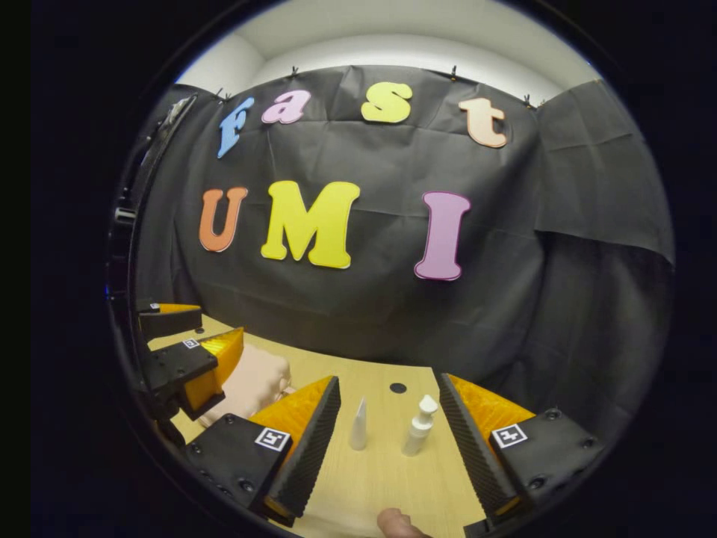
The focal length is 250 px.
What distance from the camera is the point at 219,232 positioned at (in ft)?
3.16

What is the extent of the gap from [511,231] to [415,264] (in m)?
0.41

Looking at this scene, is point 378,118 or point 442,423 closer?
point 442,423

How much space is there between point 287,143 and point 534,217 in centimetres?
104.0

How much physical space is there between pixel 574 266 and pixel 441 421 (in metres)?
0.76

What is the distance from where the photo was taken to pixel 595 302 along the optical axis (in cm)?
50.4

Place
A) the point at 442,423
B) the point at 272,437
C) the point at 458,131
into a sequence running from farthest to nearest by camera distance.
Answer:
the point at 458,131 → the point at 442,423 → the point at 272,437

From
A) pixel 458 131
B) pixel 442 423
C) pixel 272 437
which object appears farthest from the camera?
pixel 458 131

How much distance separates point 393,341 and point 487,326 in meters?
0.36

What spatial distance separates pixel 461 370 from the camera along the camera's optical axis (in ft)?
2.72

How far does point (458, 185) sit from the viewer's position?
77.3 cm

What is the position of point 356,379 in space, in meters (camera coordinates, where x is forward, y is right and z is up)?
(0.748, -0.014, -0.416)

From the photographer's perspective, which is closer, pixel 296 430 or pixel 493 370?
pixel 296 430

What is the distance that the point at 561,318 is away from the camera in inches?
25.33

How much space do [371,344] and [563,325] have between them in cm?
73.0

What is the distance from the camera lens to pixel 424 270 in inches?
31.66

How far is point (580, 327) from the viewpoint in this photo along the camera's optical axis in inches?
21.46

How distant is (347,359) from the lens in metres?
0.88

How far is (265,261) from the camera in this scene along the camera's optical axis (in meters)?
0.92

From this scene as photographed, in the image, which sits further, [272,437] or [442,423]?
[442,423]

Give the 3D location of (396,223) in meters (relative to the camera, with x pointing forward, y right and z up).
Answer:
(0.808, 0.124, 0.175)

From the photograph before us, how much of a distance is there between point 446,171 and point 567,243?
555 mm

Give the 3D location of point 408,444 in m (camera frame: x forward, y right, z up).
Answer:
(0.396, 0.098, -0.434)
